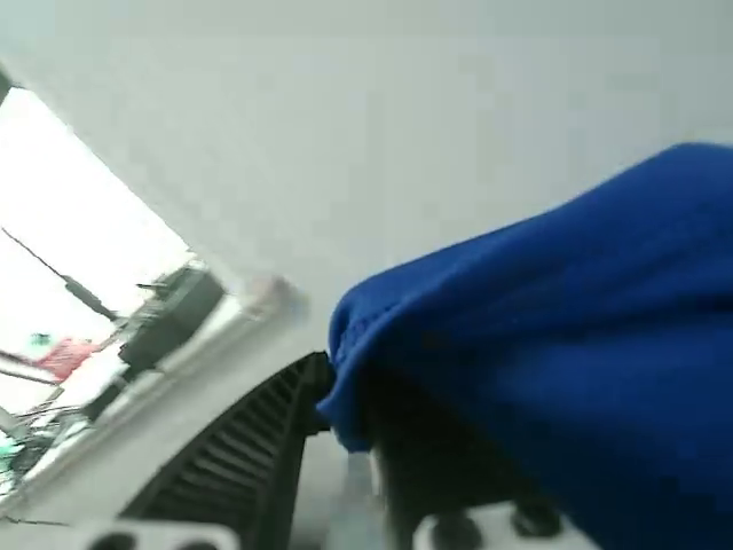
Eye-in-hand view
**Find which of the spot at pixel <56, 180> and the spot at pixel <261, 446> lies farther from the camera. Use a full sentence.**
Seen from the camera, of the spot at pixel <56, 180> and the spot at pixel <261, 446> the further one is the spot at pixel <56, 180>.

